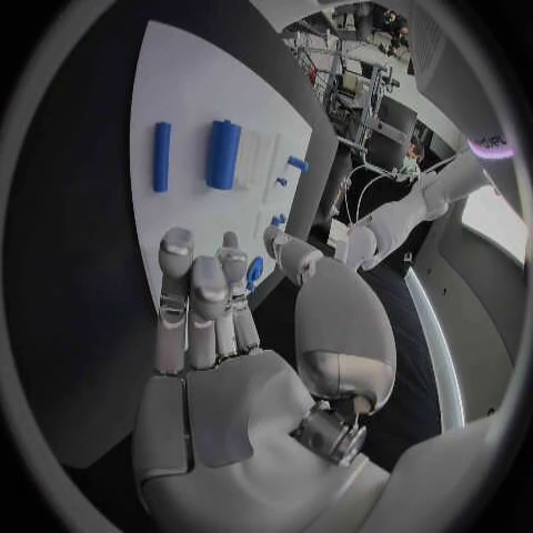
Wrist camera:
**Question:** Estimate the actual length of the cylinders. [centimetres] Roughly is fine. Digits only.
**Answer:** 6

